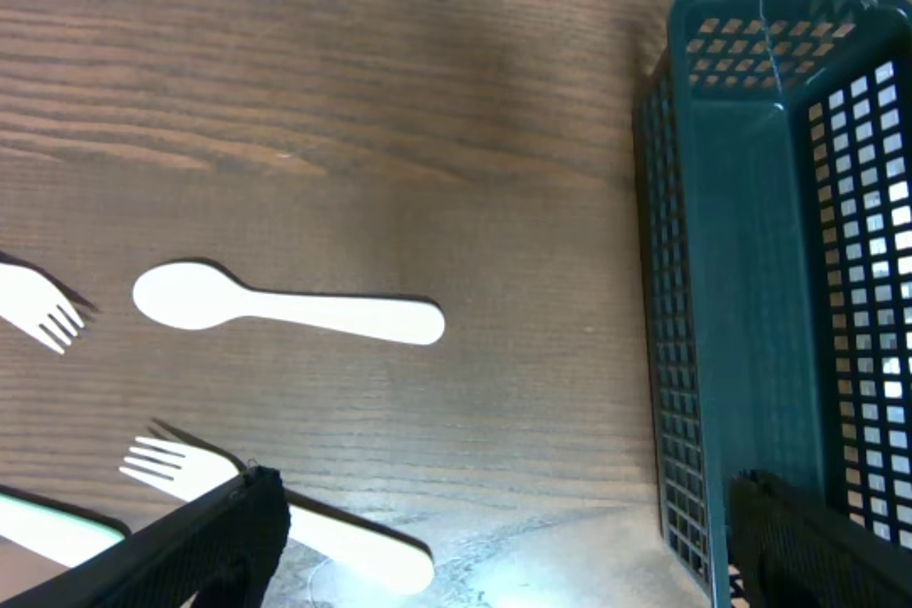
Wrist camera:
The fork near (27, 301) lies to the gripper's left.
The left/right gap between the gripper fingers and the white spoon near (188, 296) measures 16.4 cm to the left.
The along-axis distance from the fingertips to the dark green basket near (804, 304) works out to 22.3 cm.
The forward distance from the fingertips along the tool axis to the white spoon near (188, 296) is 18.7 cm.
The along-axis distance from the fingertips to the fork near (27, 301) works out to 17.4 cm.
The side offset from the fingertips to the dark green basket near (804, 304) works out to 18.1 cm to the right.
